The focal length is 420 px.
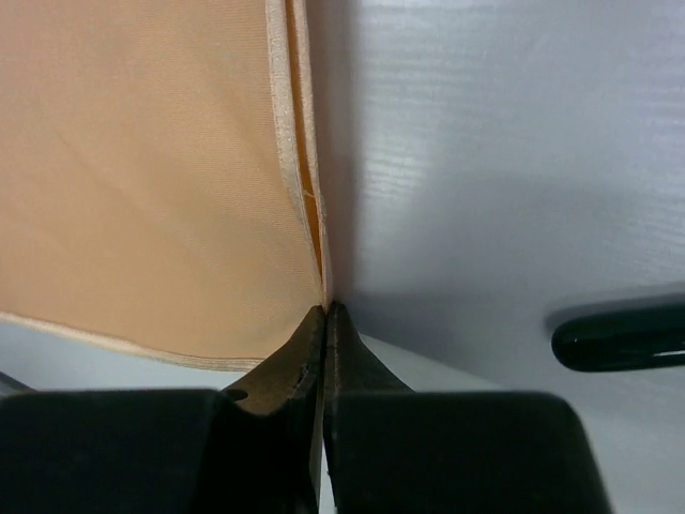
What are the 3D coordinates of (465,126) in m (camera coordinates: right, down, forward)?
(0.029, -0.032, 0.103)

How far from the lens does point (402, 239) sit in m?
0.124

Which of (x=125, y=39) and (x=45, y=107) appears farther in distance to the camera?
(x=45, y=107)

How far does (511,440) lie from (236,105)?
4.59 inches

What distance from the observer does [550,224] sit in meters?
0.105

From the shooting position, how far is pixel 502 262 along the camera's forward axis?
11.5 centimetres

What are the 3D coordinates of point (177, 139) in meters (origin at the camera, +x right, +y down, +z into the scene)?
(-0.055, -0.039, 0.137)

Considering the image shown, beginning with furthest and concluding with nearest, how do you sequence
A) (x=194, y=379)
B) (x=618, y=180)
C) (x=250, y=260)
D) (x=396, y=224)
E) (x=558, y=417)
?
(x=194, y=379)
(x=250, y=260)
(x=396, y=224)
(x=618, y=180)
(x=558, y=417)

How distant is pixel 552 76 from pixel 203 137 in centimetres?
9.9

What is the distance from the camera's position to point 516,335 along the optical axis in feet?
0.406

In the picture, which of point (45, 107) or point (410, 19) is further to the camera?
point (45, 107)

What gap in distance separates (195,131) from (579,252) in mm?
116

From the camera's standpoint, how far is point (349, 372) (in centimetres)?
8.7

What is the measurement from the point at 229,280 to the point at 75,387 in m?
0.198

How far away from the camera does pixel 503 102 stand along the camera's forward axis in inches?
3.81

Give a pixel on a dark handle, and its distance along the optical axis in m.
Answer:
(621, 337), 0.102 m

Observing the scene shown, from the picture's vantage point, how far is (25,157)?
0.573ft

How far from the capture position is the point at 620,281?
0.105 metres
